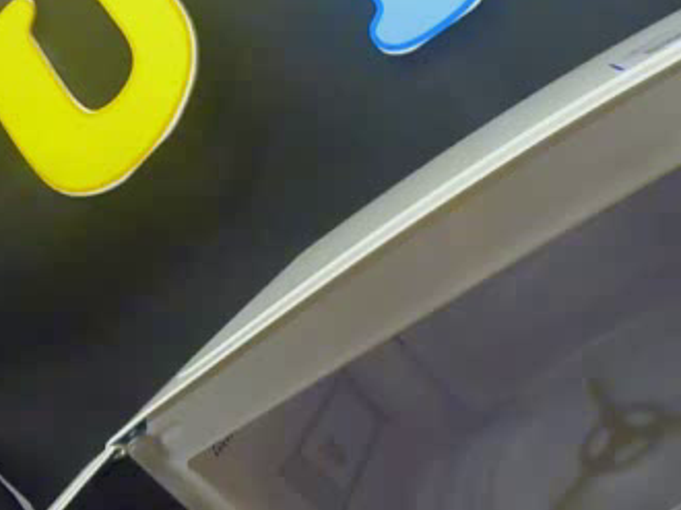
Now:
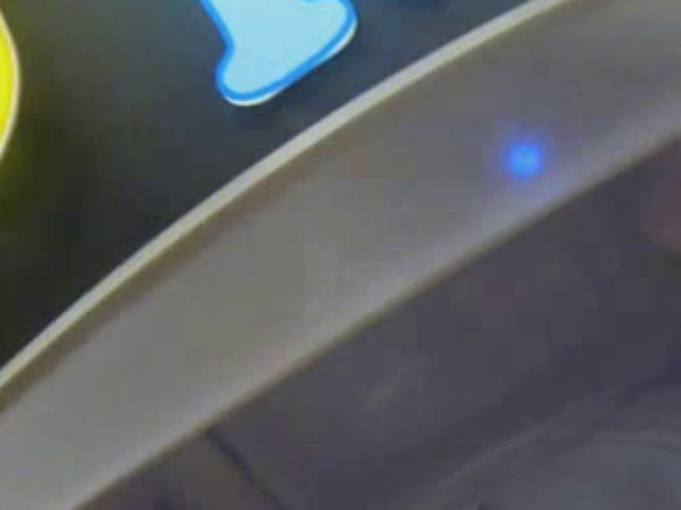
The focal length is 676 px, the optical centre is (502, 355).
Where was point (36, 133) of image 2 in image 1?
[212, 82]
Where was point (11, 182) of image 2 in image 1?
[193, 123]
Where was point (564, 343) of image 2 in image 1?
[663, 260]
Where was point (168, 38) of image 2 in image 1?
[323, 0]
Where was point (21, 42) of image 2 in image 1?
[190, 7]
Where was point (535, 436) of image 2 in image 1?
[639, 330]
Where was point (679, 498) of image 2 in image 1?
out of view
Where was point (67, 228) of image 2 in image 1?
[248, 161]
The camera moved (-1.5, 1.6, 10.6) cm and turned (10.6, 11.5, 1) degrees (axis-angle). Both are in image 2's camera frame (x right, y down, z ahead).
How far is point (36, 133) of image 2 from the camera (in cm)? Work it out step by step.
Same point in image 1: (212, 82)
Lens distortion: too large to triangulate
Depth by eye ≈ 41.7 cm
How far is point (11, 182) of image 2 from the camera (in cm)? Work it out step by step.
Same point in image 1: (193, 123)
Lens distortion: too large to triangulate
Depth by eye ≈ 42.5 cm
